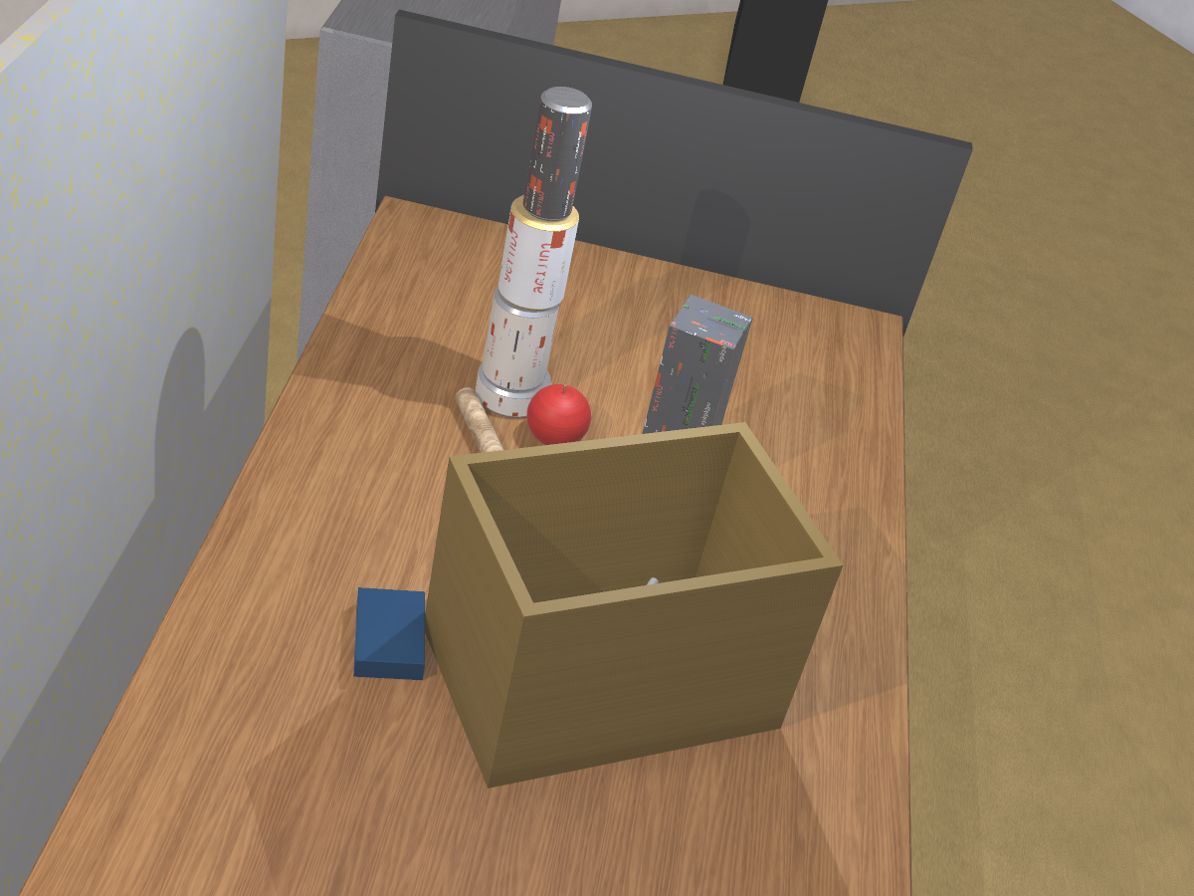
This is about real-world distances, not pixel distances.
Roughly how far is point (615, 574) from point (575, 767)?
0.220 m

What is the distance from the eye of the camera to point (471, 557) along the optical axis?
136.0 centimetres

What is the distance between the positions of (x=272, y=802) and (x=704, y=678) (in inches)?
15.47

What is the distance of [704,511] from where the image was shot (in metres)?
1.548

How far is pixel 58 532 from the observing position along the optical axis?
1594 mm

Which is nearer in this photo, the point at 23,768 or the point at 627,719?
the point at 627,719

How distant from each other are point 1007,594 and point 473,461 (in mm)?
1585

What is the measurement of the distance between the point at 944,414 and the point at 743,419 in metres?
1.332

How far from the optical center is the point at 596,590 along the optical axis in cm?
156.6

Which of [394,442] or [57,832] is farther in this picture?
[394,442]

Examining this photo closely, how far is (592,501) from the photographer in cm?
147.7

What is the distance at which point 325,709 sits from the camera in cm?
142.5

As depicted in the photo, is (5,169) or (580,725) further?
(580,725)

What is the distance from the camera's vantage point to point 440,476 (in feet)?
5.577

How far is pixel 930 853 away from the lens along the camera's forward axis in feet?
7.382

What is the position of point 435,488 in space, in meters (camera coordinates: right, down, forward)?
(-0.174, 0.043, 1.684)

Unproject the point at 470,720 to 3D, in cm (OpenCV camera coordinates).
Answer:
(-11.5, 24.7, 141.4)
